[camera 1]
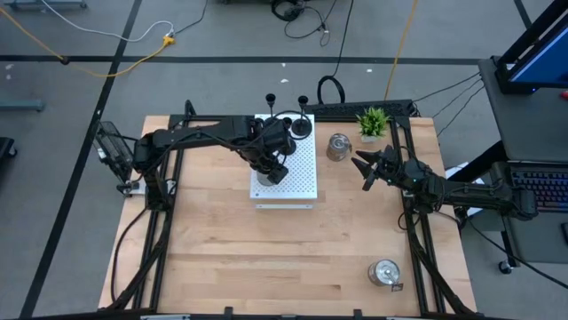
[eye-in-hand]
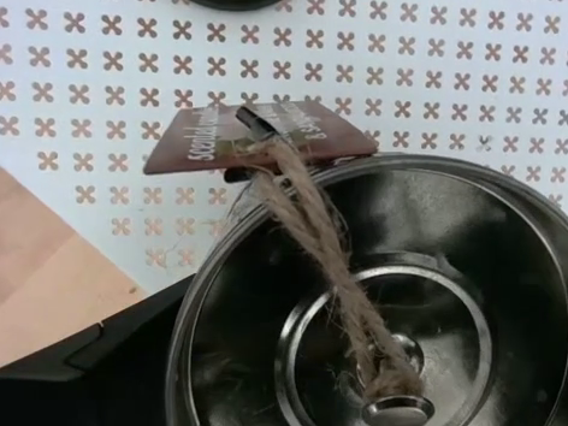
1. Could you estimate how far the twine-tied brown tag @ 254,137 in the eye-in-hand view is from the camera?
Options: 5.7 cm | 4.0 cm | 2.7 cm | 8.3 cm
8.3 cm
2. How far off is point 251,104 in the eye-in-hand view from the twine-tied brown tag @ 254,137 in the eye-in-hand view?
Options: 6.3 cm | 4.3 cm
6.3 cm
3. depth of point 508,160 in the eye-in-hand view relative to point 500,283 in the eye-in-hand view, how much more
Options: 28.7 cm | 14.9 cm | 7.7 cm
7.7 cm
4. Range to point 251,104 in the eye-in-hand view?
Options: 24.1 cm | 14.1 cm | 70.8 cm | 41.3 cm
14.1 cm
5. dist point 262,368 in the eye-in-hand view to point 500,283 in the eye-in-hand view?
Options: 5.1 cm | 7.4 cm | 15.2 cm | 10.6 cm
5.1 cm
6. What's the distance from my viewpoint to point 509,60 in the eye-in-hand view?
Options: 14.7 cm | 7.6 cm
14.7 cm
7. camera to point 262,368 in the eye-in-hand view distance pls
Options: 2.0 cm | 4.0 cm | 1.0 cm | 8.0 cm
8.0 cm
